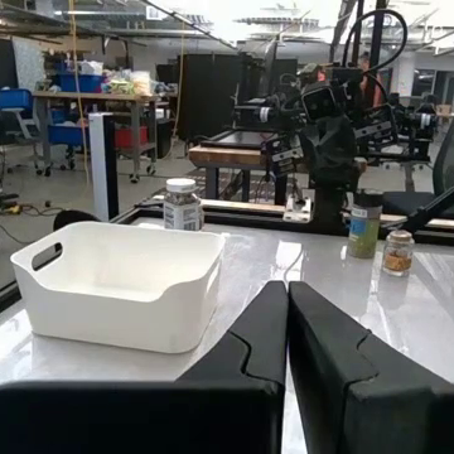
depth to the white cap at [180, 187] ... 21.2 inches
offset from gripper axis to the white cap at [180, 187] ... 4.2 inches left and 2.9 inches down
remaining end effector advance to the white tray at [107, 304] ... 9.0 inches
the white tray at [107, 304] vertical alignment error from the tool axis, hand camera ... 5.3 inches down
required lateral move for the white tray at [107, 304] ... left
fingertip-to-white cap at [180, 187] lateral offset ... 4.2 inches left
